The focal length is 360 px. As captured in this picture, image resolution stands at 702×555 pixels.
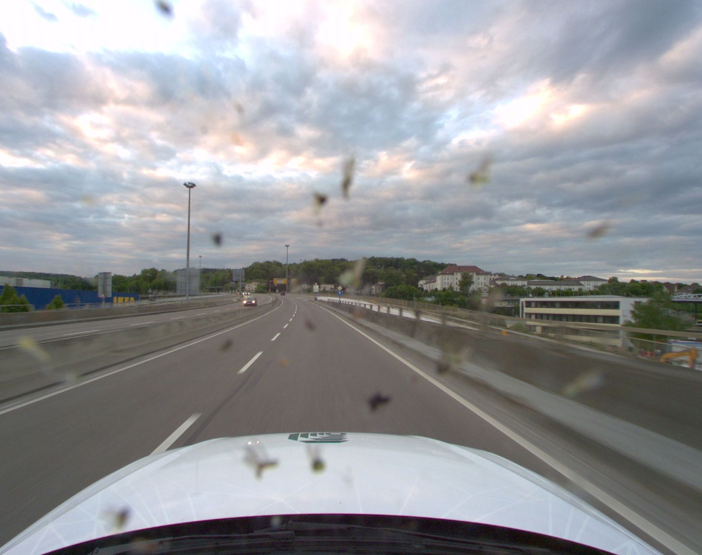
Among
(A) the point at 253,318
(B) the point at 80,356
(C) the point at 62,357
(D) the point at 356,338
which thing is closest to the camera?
(C) the point at 62,357

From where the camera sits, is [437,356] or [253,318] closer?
[437,356]

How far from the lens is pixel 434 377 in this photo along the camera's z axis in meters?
6.87

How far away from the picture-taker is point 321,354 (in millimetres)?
9628

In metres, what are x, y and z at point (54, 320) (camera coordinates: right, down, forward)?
(-17.16, 2.44, 18.69)

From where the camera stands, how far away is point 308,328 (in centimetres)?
1810

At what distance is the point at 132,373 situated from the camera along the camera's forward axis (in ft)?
23.0

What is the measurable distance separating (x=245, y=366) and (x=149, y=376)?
6.60ft

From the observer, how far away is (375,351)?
33.5 ft

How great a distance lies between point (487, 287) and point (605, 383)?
29710mm

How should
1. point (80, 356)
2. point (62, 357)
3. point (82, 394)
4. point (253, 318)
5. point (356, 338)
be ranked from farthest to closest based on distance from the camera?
point (253, 318), point (356, 338), point (80, 356), point (62, 357), point (82, 394)

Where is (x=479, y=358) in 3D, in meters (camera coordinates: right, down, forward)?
(2.54, 1.63, 7.45)

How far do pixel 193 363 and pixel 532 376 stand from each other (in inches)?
278

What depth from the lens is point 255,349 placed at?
1047 centimetres

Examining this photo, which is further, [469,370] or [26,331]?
[26,331]

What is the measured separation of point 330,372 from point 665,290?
78509 mm

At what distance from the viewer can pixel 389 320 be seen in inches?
630

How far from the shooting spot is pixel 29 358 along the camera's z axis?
6242mm

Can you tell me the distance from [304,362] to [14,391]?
18.0 ft

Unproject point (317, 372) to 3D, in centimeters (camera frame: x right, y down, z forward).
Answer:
(-72, 194, 725)

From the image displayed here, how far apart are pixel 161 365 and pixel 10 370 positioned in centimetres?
277

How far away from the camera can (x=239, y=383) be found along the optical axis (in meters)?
6.30

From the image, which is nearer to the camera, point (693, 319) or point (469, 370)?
point (469, 370)
